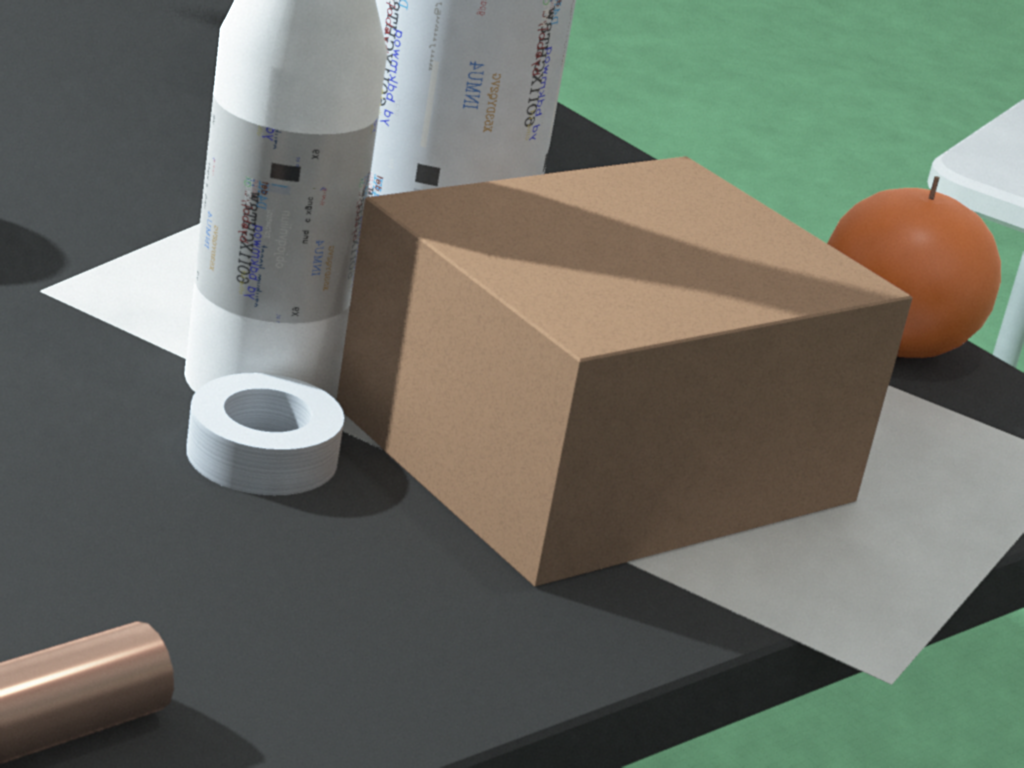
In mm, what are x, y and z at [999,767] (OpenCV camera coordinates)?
(431, 339, 1907)

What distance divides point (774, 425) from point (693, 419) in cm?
4.2

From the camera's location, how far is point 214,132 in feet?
2.539

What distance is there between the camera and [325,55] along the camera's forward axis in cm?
74.5

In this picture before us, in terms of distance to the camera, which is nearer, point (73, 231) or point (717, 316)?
point (717, 316)

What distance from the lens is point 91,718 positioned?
615 millimetres

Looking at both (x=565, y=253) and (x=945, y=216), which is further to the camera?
(x=945, y=216)

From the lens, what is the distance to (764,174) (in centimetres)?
309.4

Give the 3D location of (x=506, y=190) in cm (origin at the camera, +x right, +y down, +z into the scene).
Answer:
(-0.2, -7.3, 80.8)

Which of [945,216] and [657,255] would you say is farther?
[945,216]

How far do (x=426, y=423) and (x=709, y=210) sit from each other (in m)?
0.142

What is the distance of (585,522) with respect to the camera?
0.734m

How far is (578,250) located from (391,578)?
13.7cm

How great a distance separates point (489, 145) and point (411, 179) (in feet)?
0.116

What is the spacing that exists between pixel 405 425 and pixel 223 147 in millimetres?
119

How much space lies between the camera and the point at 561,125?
1.130 metres

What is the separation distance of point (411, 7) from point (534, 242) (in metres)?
0.143

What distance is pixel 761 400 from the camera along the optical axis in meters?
0.760

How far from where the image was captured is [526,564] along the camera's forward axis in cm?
73.7

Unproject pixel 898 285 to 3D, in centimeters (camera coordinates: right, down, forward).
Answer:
(16.2, -4.1, 90.4)

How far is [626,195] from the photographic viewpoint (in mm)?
823
